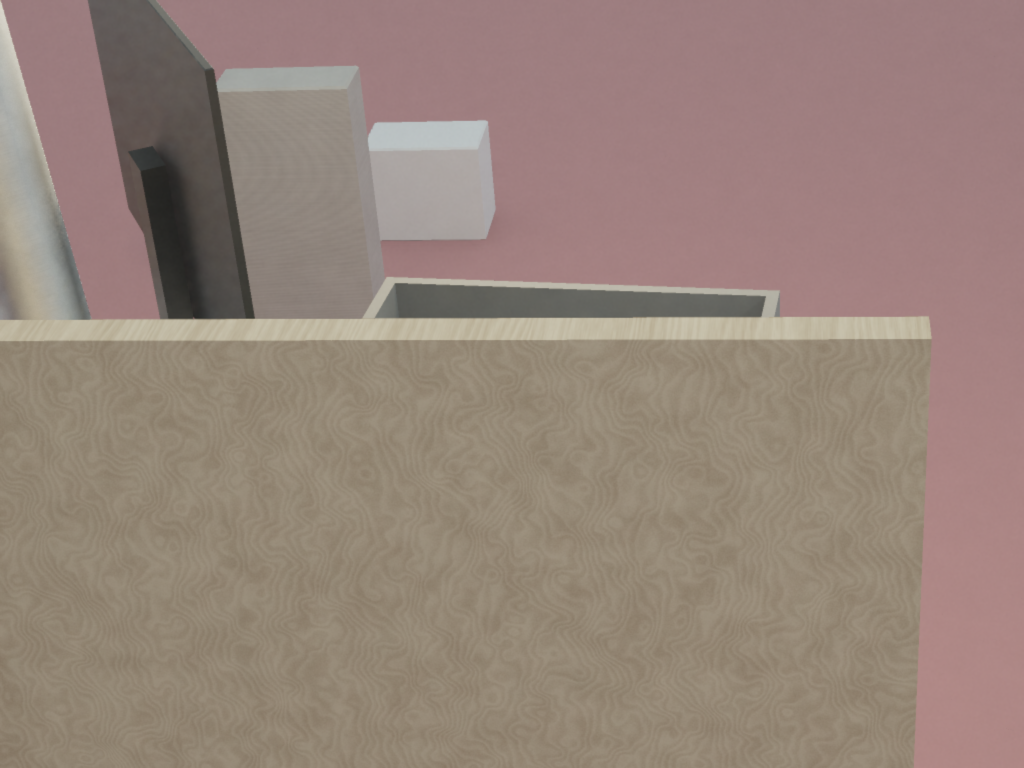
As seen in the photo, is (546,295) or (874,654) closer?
(874,654)

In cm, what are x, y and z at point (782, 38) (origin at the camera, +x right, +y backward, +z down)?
(66.7, -463.8, -85.2)

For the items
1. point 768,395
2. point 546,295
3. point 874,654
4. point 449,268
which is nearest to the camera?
point 768,395

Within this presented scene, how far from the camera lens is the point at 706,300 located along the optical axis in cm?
184.4

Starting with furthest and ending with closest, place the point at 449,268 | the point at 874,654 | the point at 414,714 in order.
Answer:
the point at 449,268 → the point at 414,714 → the point at 874,654

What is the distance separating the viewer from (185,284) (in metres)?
1.87

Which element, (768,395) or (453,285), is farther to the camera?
(453,285)

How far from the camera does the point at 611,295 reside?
1.86 m

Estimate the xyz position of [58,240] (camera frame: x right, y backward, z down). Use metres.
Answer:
(-0.378, -1.565, -0.119)

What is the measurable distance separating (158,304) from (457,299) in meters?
0.31

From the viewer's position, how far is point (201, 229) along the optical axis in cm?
172.2

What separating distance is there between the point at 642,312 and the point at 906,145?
2.32 metres

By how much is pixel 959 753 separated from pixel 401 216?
1788mm

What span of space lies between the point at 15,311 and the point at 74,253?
93.24 inches

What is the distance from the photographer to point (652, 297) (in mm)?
1855

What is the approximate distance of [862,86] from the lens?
170.50 inches

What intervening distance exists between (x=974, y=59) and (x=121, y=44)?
2969mm

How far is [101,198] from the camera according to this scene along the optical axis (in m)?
4.11

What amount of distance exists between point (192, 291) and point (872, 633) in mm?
1115

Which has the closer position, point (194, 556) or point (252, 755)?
point (194, 556)

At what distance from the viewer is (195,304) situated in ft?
6.13

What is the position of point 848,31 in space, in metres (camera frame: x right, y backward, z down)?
(0.831, -4.645, -0.871)

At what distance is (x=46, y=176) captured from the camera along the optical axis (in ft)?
5.11
